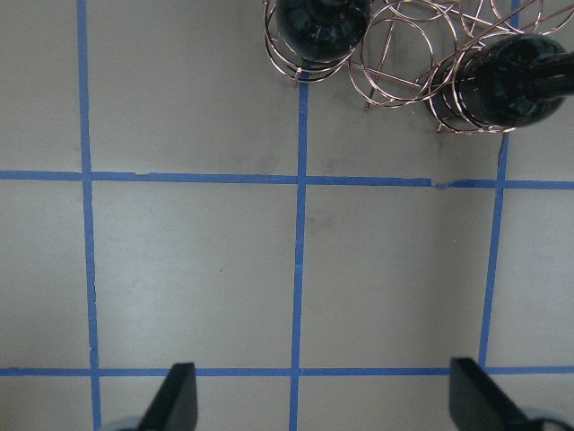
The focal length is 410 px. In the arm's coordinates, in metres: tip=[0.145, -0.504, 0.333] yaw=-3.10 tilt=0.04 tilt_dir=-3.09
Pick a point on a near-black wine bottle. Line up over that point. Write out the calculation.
Near-black wine bottle: at (321, 30)
Spot straight below the gripper: (289, 239)
Gap right in the image ~ 0.019 m
Gap up in the image ~ 0.176 m
Image right, in the arm's axes = (cos(yaw), sin(yaw)) = (cos(-3.10), sin(-3.10)) = (-0.999, -0.042)
Image up, in the arm's axes = (-sin(yaw), cos(yaw)) = (0.042, -0.999)
Move = gap right * image right + gap up * image up = 0.019 * (-0.999, -0.042) + 0.176 * (0.042, -0.999) = (-0.012, -0.177) m
Goal = tip + move = (0.145, -0.504) + (-0.012, -0.177) = (0.133, -0.681) m
Length of the move = sqrt((-0.012)**2 + (-0.177)**2) = 0.177 m
Lined up before moving (within 0.02 m)? 0.177 >= 0.02, so no
